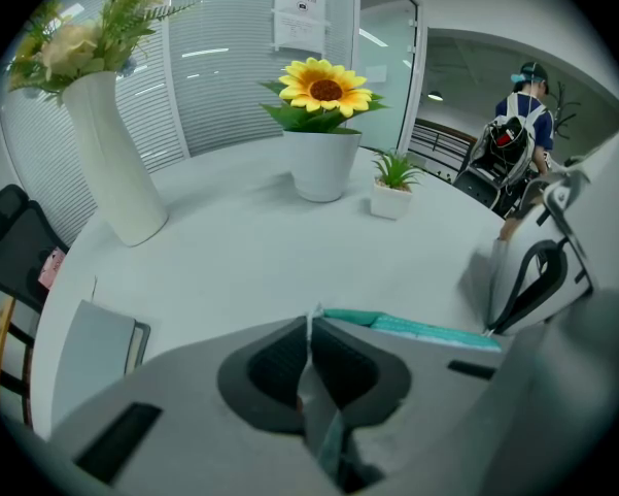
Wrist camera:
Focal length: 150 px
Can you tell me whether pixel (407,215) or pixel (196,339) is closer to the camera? Pretty sure it's pixel (196,339).
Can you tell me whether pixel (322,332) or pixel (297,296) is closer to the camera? Going with pixel (322,332).
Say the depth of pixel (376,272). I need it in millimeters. Roughly 143 millimetres.
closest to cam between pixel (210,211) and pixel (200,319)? Pixel (200,319), I think.
